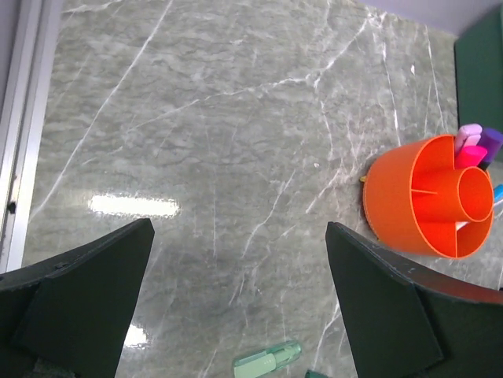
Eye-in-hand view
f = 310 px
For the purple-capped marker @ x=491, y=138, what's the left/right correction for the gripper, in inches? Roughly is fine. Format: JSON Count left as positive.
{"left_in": -11}

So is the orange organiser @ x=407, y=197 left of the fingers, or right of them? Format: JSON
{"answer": "right"}

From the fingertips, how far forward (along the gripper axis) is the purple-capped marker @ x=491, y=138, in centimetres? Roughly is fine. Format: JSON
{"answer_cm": 19}

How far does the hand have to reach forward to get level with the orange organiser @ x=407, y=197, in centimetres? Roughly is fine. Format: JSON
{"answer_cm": 13}

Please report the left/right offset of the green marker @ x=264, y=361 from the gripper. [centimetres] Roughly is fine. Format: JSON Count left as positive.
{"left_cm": -2}

